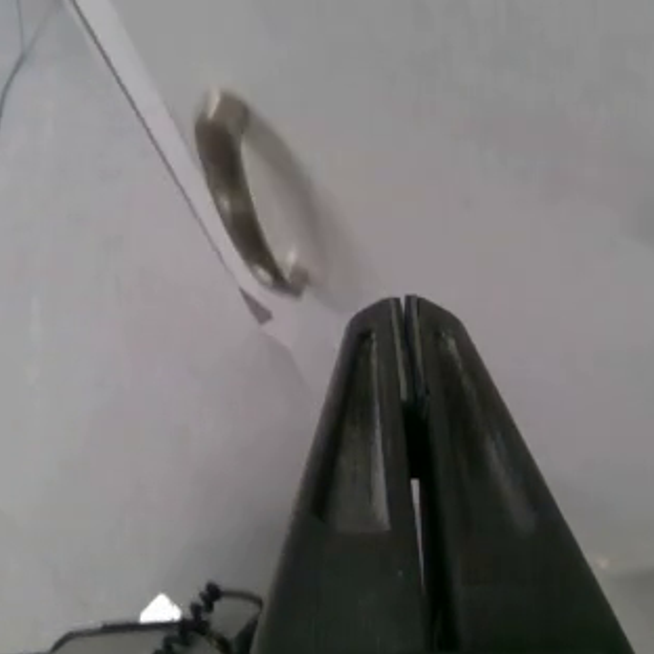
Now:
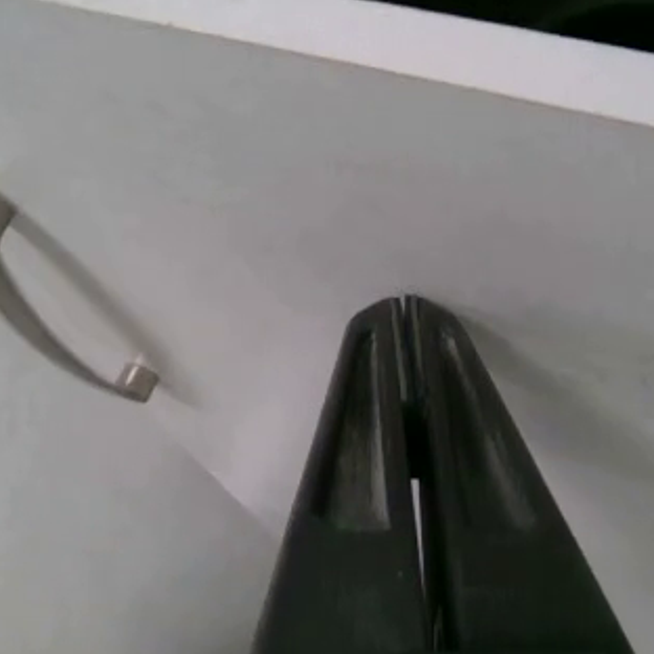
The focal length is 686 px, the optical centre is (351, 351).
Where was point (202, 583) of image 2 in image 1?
[271, 458]
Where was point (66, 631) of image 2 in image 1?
[144, 489]
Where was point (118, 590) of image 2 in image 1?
[193, 457]
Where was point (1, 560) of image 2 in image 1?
[87, 421]
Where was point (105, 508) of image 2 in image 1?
[185, 383]
